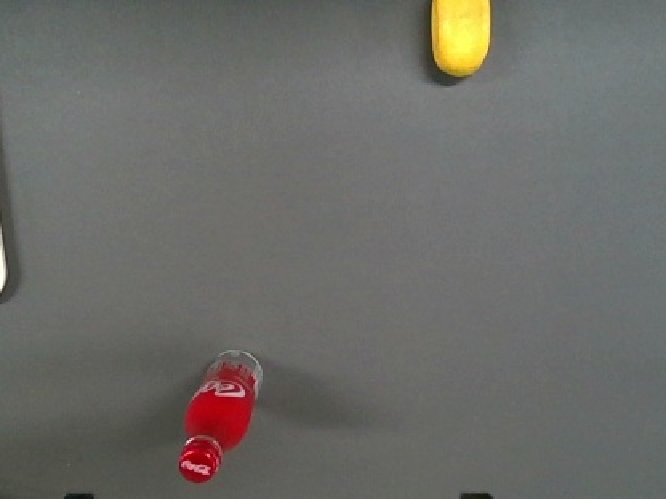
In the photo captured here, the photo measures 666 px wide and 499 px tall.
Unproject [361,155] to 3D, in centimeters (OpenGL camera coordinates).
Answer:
(2.5, 8.6, -57.8)

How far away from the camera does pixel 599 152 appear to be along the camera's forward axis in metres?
0.59

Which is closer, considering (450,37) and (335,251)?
(450,37)

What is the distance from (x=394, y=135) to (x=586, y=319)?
26.1cm

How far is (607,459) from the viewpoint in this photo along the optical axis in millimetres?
632

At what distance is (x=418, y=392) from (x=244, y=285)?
0.670 feet

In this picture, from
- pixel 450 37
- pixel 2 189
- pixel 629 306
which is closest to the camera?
pixel 450 37

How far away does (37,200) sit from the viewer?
22.49 inches

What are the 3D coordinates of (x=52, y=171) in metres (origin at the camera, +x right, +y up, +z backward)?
(-0.261, 0.072, -0.568)

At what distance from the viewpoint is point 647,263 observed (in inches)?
23.76

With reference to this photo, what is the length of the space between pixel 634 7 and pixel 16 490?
29.86 inches

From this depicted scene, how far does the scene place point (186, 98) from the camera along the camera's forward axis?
1.850ft

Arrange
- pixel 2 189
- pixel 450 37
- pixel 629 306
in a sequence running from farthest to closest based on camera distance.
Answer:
1. pixel 629 306
2. pixel 2 189
3. pixel 450 37

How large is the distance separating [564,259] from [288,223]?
0.27 metres

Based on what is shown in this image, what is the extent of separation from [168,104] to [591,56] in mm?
383

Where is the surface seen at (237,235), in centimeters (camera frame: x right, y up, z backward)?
(-9.0, 1.2, -58.4)

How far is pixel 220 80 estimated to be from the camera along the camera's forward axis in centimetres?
56.3

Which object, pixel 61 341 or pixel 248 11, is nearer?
pixel 248 11

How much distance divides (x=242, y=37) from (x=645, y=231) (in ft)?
1.37

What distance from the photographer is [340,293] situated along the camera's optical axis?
1.955ft

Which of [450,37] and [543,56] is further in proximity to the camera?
[543,56]

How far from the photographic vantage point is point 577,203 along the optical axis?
59.2 cm

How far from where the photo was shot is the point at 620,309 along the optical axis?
1.999 feet
